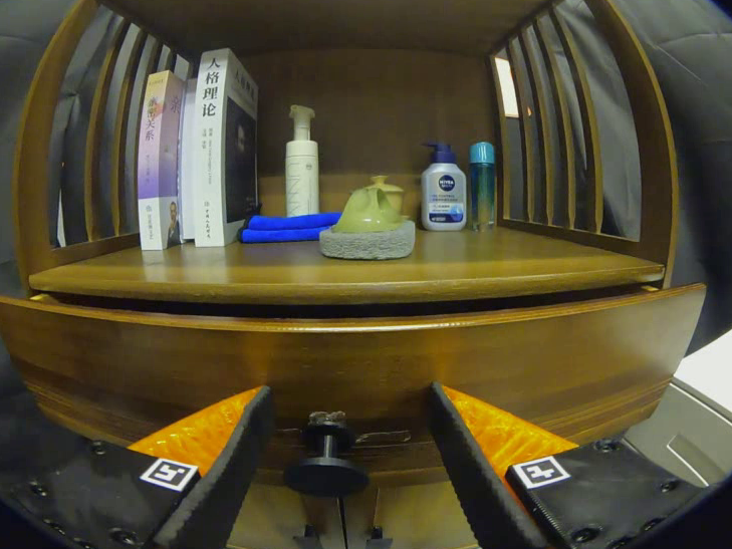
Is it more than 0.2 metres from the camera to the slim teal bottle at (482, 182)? yes
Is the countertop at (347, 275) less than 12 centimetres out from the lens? no
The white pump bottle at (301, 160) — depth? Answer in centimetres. 38.3 centimetres
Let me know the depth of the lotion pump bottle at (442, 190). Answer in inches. 16.3 inches
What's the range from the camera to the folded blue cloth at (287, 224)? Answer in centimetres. 34.5 centimetres
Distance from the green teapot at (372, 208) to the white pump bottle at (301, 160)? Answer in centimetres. 19.3 centimetres
